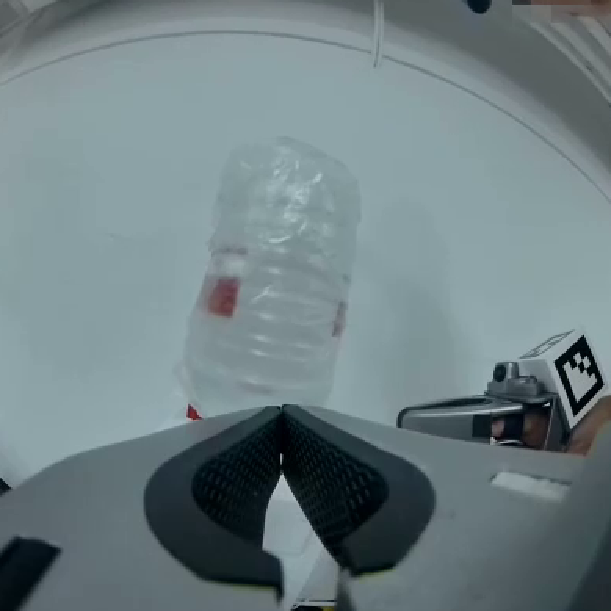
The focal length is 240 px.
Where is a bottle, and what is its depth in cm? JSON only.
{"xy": [268, 321], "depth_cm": 29.6}
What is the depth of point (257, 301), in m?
0.300
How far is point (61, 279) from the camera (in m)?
0.572
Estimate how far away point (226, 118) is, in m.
0.642
